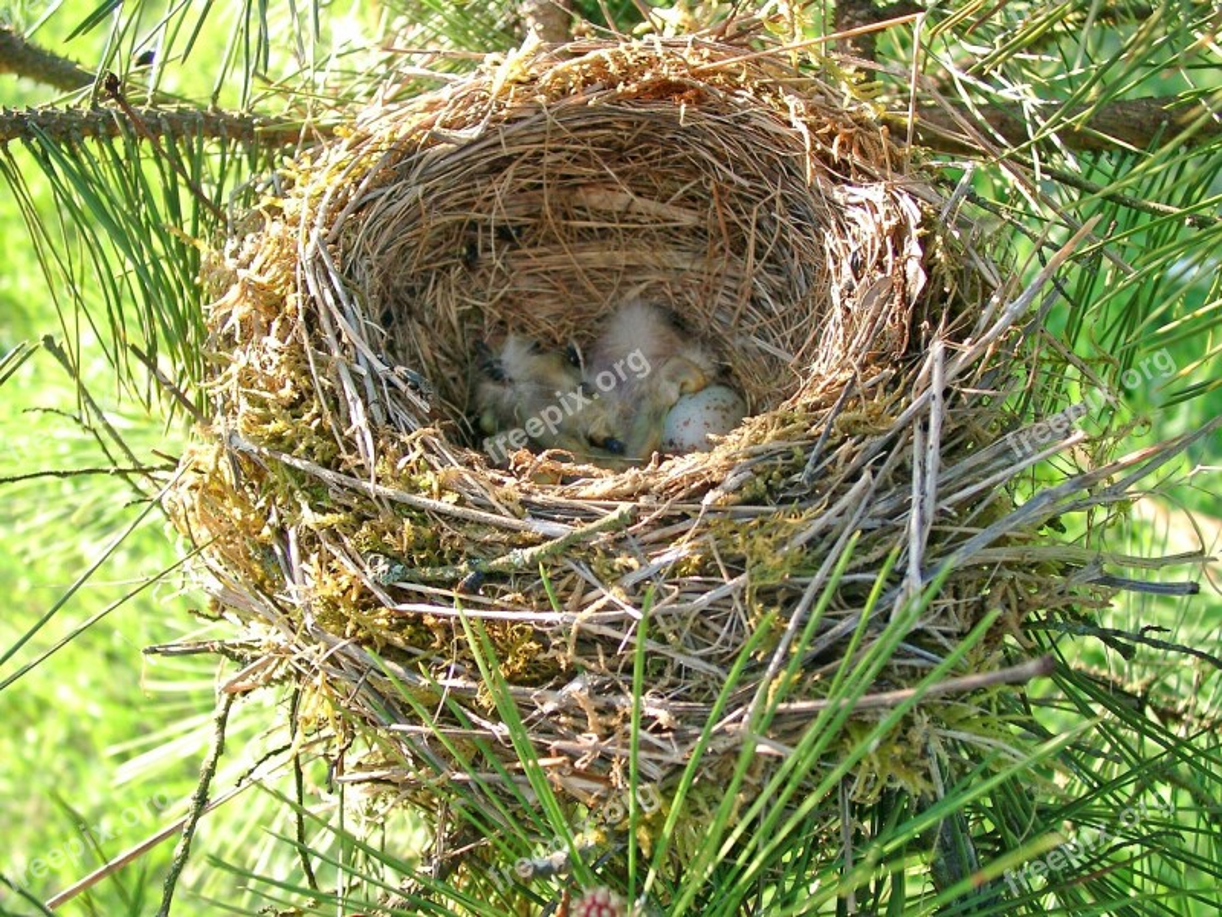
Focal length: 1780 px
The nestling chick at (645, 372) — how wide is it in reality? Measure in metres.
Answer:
About 0.027 metres.
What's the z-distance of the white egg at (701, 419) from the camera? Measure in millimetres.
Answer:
Its depth is about 368 millimetres.
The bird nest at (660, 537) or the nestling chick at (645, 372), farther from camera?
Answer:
The nestling chick, by depth.
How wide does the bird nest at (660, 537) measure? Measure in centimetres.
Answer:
It measures about 13.8 centimetres.
